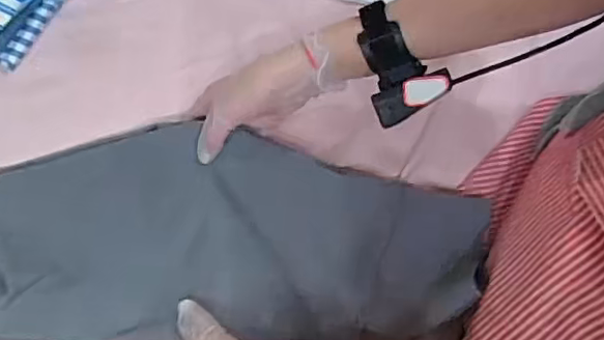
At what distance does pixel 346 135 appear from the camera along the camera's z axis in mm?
606

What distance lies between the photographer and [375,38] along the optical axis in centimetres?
49.5

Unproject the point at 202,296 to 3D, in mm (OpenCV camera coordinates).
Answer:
(-83, 107, 558)

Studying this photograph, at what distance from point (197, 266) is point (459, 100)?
0.981 feet

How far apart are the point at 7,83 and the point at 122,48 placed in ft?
0.356

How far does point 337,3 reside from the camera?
0.637 meters

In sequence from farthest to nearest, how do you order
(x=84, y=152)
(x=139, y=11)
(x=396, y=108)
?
1. (x=139, y=11)
2. (x=84, y=152)
3. (x=396, y=108)

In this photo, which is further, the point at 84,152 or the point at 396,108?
the point at 84,152

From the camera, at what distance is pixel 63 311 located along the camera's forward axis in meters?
0.562

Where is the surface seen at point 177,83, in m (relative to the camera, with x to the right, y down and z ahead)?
(-0.123, -0.088, 0.639)

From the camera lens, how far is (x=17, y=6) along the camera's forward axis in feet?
1.957

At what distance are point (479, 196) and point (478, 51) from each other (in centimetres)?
14.4

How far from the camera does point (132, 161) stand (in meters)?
0.578

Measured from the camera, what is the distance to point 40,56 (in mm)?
628

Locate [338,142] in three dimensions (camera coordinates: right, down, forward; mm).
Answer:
(36, -27, 601)

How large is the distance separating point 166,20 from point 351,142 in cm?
23.0

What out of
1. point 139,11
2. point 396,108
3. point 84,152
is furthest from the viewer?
point 139,11

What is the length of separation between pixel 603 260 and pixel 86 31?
20.50 inches

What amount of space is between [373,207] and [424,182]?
0.060 metres

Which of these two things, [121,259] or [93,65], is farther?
[93,65]

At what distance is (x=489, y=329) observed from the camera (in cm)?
50.2

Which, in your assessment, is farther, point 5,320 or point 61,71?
point 61,71

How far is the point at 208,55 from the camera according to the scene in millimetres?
641
